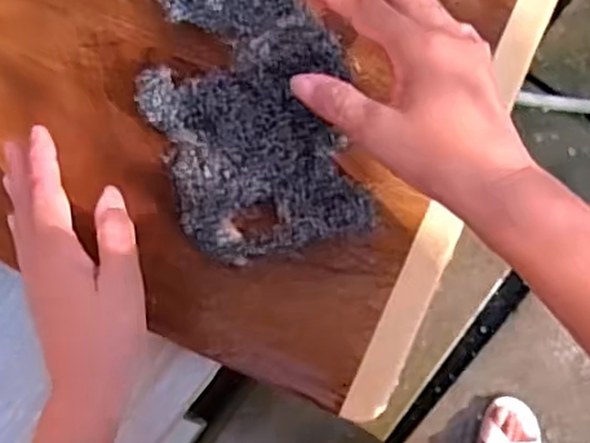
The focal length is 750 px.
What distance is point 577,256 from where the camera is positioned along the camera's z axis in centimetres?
33.6

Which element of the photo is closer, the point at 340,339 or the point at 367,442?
the point at 340,339

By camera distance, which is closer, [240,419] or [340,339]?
[340,339]

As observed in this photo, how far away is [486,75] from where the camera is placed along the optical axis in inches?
14.56

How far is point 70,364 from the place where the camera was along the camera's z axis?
1.321ft

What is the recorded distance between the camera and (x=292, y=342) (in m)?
0.494

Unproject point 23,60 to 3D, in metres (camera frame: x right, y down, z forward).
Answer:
(-0.191, -0.113, 0.528)

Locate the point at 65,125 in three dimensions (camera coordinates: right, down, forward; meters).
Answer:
(-0.158, -0.066, 0.516)

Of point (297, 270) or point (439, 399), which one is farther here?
point (439, 399)

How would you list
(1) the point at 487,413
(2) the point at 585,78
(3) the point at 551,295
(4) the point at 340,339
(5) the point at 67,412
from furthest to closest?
1. (2) the point at 585,78
2. (1) the point at 487,413
3. (4) the point at 340,339
4. (5) the point at 67,412
5. (3) the point at 551,295

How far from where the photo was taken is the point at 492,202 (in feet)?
1.158

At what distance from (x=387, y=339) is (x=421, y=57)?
19.2 cm

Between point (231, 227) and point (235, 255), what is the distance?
0.060 feet

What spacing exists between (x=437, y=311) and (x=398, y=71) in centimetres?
86.5

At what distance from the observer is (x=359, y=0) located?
15.52 inches

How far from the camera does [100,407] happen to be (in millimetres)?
399

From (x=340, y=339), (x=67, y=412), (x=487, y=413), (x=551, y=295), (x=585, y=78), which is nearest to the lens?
(x=551, y=295)

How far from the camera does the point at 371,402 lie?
1.565 ft

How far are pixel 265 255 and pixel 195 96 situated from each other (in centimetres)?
11.6

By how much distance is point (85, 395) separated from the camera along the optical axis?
396 mm

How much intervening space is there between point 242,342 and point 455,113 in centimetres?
22.3

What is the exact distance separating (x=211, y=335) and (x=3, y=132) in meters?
0.203

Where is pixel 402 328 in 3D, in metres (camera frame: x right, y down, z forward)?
(0.069, 0.069, 0.483)
